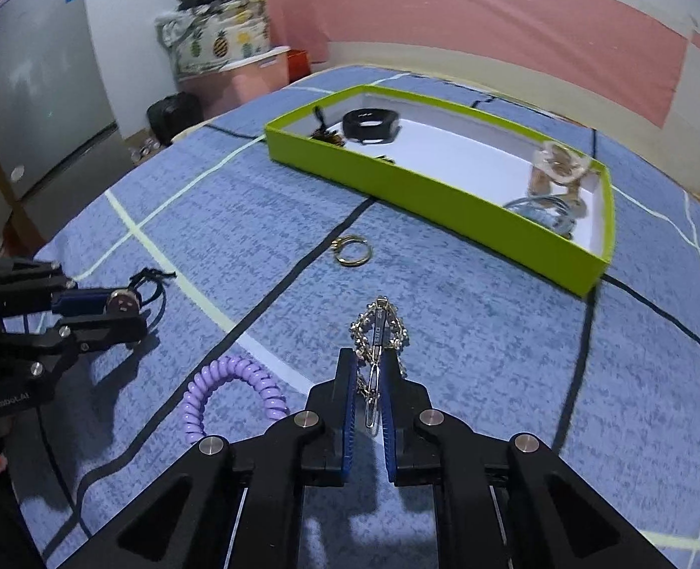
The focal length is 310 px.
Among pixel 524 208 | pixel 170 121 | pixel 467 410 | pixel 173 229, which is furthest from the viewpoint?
pixel 170 121

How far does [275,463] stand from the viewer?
6.3cm

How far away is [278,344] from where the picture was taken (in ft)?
0.479

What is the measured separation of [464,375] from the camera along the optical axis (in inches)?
5.13

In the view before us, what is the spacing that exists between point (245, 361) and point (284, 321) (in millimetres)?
29

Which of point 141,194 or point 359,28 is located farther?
point 359,28

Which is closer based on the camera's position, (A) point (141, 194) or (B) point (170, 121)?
(A) point (141, 194)

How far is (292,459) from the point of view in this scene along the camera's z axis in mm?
65

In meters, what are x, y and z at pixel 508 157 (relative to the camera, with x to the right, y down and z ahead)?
(0.150, -0.121, 0.247)

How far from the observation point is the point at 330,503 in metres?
0.100

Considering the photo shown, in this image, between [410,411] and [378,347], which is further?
[378,347]

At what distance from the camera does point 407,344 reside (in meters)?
0.142

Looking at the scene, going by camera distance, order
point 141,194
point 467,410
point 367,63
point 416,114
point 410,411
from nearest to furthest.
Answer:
point 410,411
point 467,410
point 141,194
point 416,114
point 367,63

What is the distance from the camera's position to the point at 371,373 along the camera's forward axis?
13.2cm

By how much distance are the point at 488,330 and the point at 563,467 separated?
0.097 m

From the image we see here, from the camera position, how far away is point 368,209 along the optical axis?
204 mm

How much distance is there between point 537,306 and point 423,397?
0.103 m

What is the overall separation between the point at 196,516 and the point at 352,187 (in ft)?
0.700

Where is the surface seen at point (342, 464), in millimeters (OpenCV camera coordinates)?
(-2, 45, 68)

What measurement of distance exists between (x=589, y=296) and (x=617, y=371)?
5.3 cm

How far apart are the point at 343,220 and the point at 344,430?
0.480 feet

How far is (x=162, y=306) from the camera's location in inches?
6.44

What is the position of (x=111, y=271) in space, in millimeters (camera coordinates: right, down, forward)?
(-187, -9, 188)
